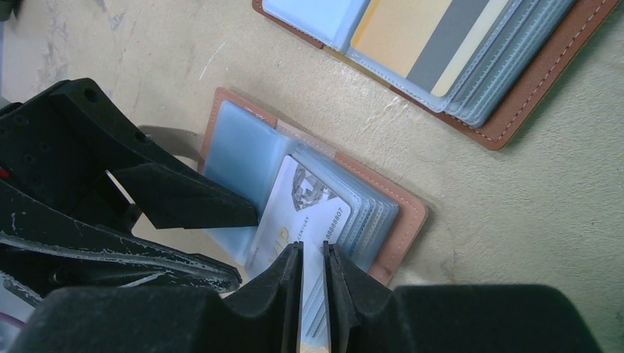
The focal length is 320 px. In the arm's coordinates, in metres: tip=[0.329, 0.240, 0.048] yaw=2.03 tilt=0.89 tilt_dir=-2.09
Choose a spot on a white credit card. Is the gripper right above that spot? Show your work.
White credit card: at (306, 213)
Where the gripper would land: (326, 232)
Gap right in the picture: about -0.014 m
Gap up in the picture: about 0.007 m
Picture right, in the arm's axes = (cos(yaw), sin(yaw)) = (cos(2.03), sin(2.03)) = (-0.443, 0.896)
Picture up, in the arm's axes = (-sin(yaw), cos(yaw)) = (-0.896, -0.443)
Move = gap right * picture right + gap up * picture up = -0.014 * (-0.443, 0.896) + 0.007 * (-0.896, -0.443) = (0.000, -0.016) m
Goal = tip + move = (0.329, 0.240) + (0.000, -0.016) = (0.329, 0.224) m
Distance to move = sqrt(0.000^2 + (-0.016)^2) = 0.016 m
Lined up (within 0.02 m)? 0.016 < 0.02, so yes
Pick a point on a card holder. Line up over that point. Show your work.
Card holder: at (512, 106)
Where the gripper would land: (326, 232)
Gap right in the picture: about 0.074 m
Gap up in the picture: about 0.057 m
Picture right, in the arm's axes = (cos(yaw), sin(yaw)) = (cos(2.03), sin(2.03)) = (-0.443, 0.896)
Picture up, in the arm's axes = (-sin(yaw), cos(yaw)) = (-0.896, -0.443)
Move = gap right * picture right + gap up * picture up = 0.074 * (-0.443, 0.896) + 0.057 * (-0.896, -0.443) = (-0.084, 0.041) m
Goal = tip + move = (0.329, 0.240) + (-0.084, 0.041) = (0.245, 0.281) m
Distance to move = sqrt((-0.084)^2 + 0.041^2) = 0.093 m
Lined up already (within 0.02 m)? 0.093 >= 0.02, so no
